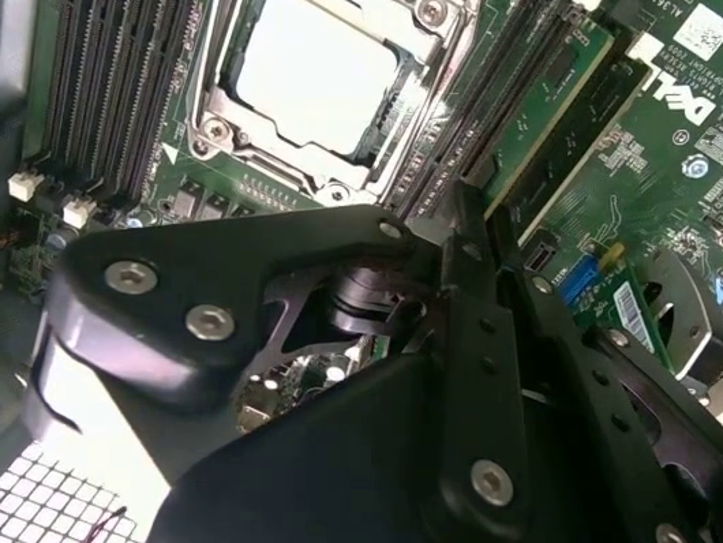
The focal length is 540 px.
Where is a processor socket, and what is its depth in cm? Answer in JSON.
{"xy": [332, 57], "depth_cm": 16.5}
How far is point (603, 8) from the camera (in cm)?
14.4
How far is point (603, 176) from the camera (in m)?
0.183
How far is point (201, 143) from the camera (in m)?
0.192
